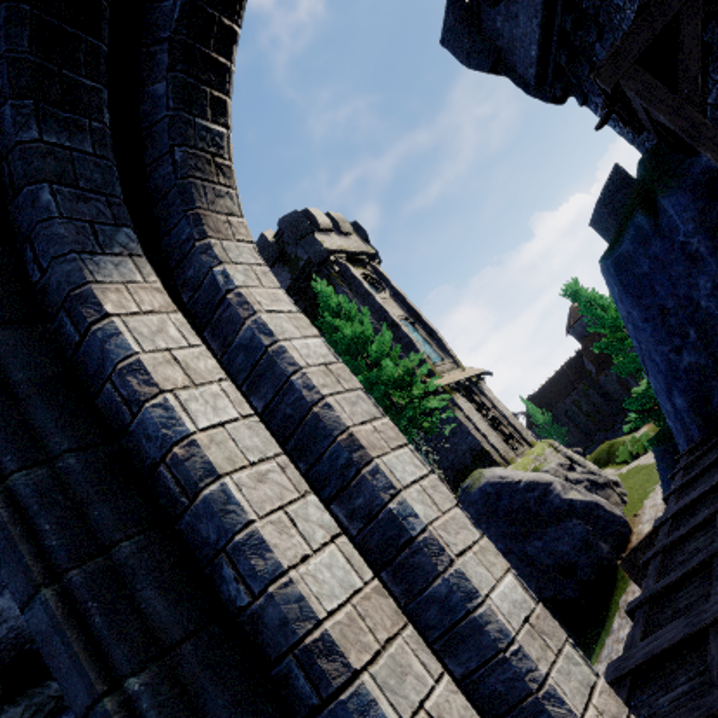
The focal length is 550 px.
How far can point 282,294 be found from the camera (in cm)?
158

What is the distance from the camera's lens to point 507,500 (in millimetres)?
23486

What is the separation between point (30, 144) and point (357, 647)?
1.21 m

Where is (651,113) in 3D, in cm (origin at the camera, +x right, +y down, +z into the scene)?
(458, -384, 804)

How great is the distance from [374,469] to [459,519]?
241 mm

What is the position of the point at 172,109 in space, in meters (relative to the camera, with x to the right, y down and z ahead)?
(-0.48, -0.65, 1.52)

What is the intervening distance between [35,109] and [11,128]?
2.5 inches

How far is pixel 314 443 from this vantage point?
135 centimetres

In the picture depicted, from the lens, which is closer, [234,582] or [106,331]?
[234,582]

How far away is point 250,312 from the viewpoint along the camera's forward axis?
57.0 inches

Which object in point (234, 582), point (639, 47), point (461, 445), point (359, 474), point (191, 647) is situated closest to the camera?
point (191, 647)

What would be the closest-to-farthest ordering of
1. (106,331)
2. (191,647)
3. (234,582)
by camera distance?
1. (191,647)
2. (234,582)
3. (106,331)

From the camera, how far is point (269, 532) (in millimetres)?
1025

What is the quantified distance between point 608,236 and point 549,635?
611 inches

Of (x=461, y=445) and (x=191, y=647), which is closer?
(x=191, y=647)

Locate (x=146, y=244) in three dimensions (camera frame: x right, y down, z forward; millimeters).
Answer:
(-550, -304, 1550)

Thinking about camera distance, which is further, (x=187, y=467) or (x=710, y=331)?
(x=710, y=331)

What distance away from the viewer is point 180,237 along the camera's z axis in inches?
60.6

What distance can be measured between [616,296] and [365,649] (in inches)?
425

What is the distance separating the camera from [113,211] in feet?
4.50

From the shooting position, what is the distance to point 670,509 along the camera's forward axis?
20.8 feet

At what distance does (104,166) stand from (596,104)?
14.0 metres

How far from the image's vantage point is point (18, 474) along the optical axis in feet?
3.41
